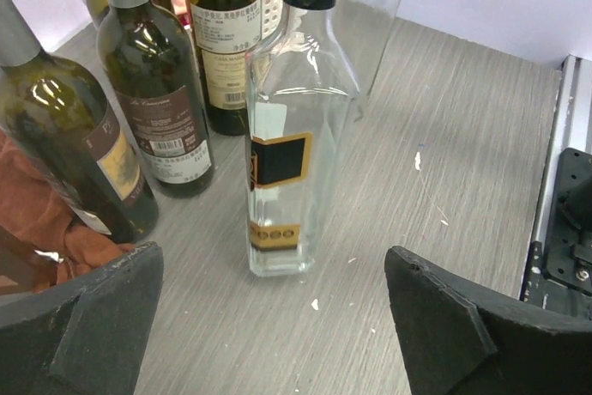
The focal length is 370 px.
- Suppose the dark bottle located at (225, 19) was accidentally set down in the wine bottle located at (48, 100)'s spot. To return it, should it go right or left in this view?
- Right.
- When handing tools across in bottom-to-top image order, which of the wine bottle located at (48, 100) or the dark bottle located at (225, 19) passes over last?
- The dark bottle.
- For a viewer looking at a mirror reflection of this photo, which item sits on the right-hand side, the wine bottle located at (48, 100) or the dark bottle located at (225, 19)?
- The wine bottle.
